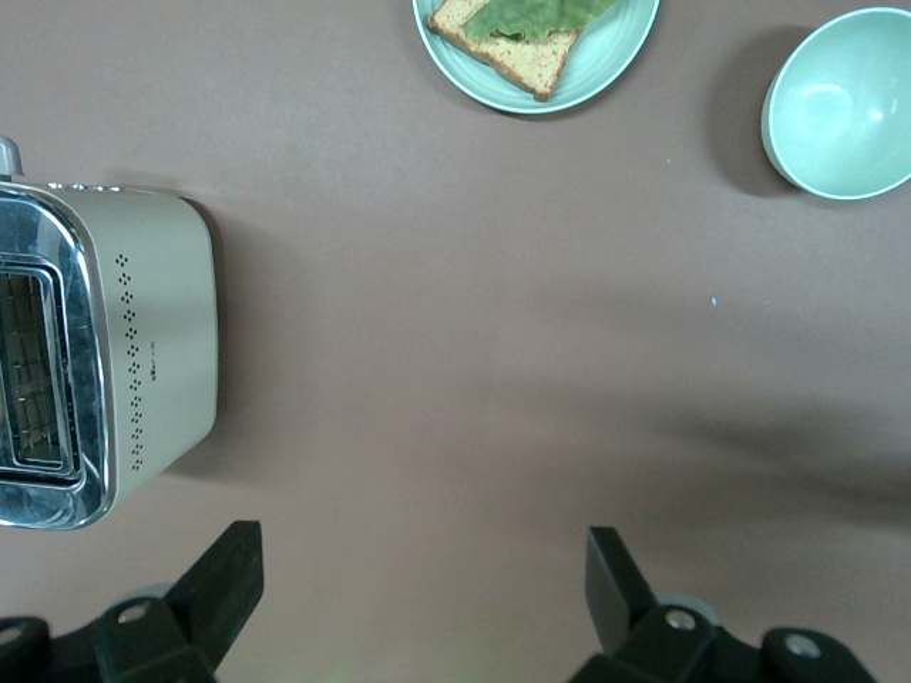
Query: Give the horizontal offset in the image from the fingertips to the toaster at pixel (x=98, y=373).
Result: Estimate: 9.3 inches left.
Query: in gripper-cam coordinates, is the toaster at pixel (x=98, y=373) an up move or a down move?
Result: Up, in the camera frame.
Query: gripper pushed 20 inches where it points... still short of the toaster at pixel (x=98, y=373)? True or false?
Result: false
